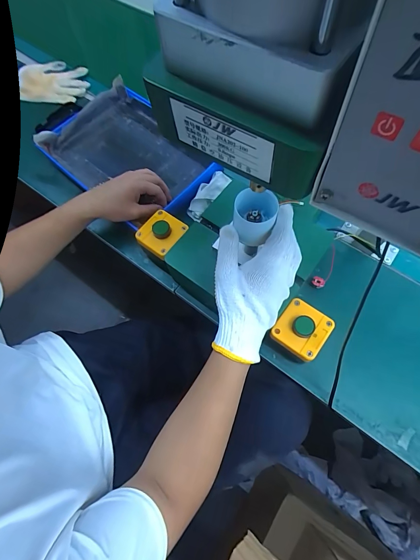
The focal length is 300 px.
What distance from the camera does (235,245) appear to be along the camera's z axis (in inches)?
14.65

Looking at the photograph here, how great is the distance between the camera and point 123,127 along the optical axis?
0.66 m

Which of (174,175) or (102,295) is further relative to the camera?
(102,295)

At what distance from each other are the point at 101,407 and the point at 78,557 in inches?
10.76

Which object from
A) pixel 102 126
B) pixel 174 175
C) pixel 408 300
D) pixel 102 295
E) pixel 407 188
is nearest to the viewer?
pixel 407 188

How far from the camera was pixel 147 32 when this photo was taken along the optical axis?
3.024 ft

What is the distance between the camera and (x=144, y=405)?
56.3 cm

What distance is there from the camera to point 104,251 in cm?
143.7

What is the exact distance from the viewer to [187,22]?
160mm

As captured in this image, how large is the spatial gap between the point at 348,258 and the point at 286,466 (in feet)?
2.73

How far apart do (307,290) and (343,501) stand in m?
0.87

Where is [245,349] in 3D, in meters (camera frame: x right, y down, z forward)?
(0.043, 0.084, 0.366)

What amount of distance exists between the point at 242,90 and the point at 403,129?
3.58 inches

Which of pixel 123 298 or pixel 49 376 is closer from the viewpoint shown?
pixel 49 376

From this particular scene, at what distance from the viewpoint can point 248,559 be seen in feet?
1.13

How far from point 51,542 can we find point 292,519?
56.0 cm

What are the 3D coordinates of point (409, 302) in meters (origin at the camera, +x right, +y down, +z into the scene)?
(0.318, 0.036, 0.486)

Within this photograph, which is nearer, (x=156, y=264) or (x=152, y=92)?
(x=152, y=92)

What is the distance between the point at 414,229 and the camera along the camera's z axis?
17.8 cm

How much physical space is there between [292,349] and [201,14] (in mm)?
364

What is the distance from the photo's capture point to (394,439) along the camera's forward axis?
41.2 cm

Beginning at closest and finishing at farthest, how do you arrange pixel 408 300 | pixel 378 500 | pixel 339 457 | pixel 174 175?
pixel 408 300, pixel 174 175, pixel 378 500, pixel 339 457

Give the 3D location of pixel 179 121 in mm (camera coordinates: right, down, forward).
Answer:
(-21, -108, 207)
